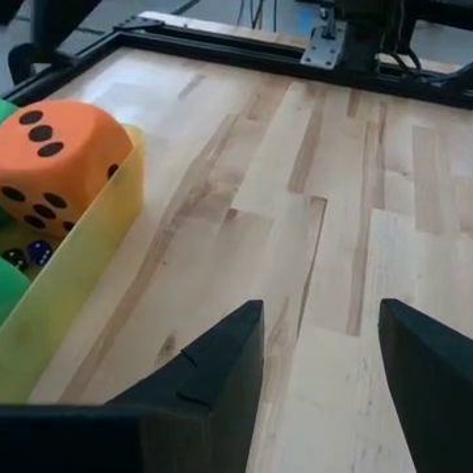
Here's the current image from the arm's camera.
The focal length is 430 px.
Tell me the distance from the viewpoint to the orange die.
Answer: 292 mm
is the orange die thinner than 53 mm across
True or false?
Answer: False
